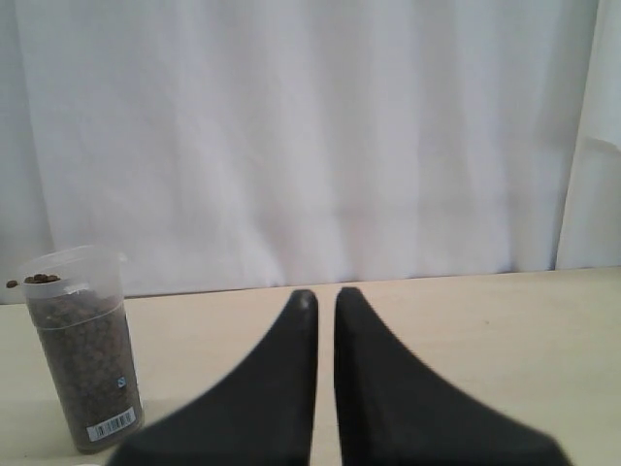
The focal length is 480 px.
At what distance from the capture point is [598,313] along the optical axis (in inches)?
23.30

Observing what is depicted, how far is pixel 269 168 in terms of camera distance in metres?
0.670

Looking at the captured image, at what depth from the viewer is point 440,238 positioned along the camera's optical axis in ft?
2.333

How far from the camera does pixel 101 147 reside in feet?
2.148

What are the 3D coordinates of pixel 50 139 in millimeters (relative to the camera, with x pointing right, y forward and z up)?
(-348, 650, 100)

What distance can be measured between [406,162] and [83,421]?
0.487 m

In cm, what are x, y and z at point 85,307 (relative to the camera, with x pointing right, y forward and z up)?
(-18.3, 39.4, -7.7)

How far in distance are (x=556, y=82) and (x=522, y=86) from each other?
0.148ft

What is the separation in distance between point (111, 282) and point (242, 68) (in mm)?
336

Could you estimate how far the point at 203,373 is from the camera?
0.530 m

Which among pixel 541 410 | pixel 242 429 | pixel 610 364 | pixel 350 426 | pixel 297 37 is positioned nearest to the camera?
pixel 242 429

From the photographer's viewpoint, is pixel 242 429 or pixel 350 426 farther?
pixel 350 426

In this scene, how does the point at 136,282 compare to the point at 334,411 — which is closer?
the point at 334,411

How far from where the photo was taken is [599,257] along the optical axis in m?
0.722

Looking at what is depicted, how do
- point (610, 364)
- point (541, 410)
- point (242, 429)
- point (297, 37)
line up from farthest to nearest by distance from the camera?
point (297, 37), point (610, 364), point (541, 410), point (242, 429)

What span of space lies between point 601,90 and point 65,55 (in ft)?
2.290

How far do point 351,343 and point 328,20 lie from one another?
1.922ft

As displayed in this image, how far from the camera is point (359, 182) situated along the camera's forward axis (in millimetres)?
680

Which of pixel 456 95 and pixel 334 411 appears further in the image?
pixel 456 95

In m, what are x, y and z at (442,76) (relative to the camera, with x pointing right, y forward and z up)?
(0.176, 0.635, 0.181)

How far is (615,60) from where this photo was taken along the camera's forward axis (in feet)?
2.045

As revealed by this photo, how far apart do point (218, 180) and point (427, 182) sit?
296 mm

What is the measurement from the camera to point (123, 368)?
42.9cm
